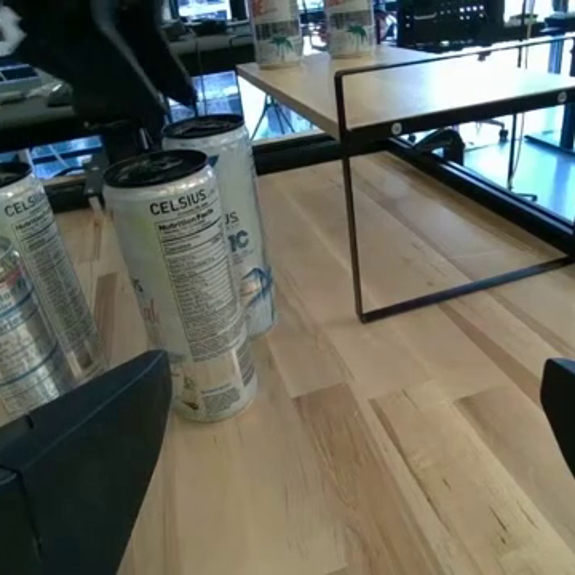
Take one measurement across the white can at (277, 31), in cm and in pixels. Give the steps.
Real size: about 5.4 cm
Edges: (254, 35), (300, 29)
Size in the image = sqrt((300 - 254)^2 + (35 - 29)^2) = 46 px
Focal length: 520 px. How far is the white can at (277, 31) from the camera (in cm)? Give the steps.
Distance from the camera = focal length * real size / size in the image = 520 * 5.4 / 46 = 61.0 cm
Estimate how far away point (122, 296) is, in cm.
47.6
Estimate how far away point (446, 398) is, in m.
0.32
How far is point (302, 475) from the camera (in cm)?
28.1
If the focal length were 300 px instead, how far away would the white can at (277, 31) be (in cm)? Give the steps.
Distance from the camera = focal length * real size / size in the image = 300 * 5.4 / 46 = 35.2 cm
